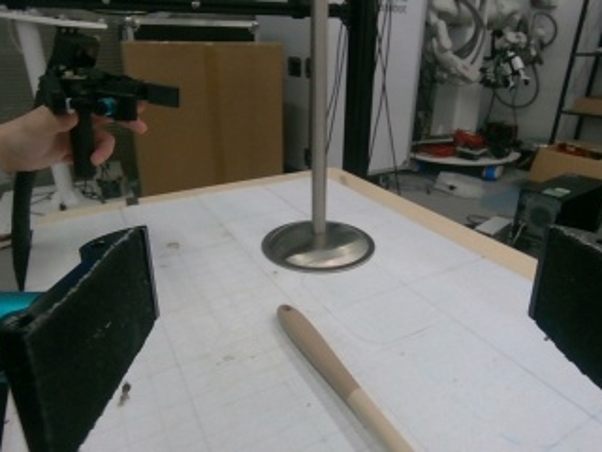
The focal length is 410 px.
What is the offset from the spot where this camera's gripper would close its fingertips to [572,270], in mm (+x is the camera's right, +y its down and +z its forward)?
(45, 2, -33)

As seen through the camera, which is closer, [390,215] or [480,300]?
[480,300]

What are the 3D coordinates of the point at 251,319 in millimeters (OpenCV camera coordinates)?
(-49, 91, 400)

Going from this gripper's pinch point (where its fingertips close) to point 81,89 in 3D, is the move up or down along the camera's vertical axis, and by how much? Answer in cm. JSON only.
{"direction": "up", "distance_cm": 13.7}

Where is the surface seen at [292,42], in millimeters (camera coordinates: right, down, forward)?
(-52, -1112, 2470)

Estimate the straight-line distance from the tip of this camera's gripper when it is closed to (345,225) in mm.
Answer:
483

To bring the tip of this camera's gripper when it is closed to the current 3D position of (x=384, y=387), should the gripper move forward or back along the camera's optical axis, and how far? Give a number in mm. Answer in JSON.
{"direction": "forward", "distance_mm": 208}

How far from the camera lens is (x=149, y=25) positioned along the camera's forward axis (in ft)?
6.081

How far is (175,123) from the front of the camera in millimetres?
1934

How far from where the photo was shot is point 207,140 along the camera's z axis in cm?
202.8

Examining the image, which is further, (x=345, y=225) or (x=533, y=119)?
(x=533, y=119)

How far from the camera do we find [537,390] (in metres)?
0.316

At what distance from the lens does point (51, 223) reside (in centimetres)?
61.5

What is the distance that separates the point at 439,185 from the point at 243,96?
58.42 inches

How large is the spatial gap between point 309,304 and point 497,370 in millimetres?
180

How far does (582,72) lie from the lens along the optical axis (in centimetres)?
301.6

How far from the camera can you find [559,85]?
3.053 meters

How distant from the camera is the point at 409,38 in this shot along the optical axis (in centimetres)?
241.0

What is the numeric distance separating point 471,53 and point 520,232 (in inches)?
63.85

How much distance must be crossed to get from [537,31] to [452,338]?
3562 millimetres

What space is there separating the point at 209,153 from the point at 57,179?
2.715 feet

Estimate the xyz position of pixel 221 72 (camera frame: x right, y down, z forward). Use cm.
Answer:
(-37.7, -72.2, 191.9)

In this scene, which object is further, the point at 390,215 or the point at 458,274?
the point at 390,215

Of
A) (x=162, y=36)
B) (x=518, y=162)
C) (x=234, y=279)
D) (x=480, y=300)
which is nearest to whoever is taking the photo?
(x=480, y=300)

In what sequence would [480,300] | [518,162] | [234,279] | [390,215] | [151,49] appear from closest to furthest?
[480,300] < [234,279] < [390,215] < [151,49] < [518,162]

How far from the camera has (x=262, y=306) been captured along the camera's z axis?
419 millimetres

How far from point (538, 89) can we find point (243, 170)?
2.500m
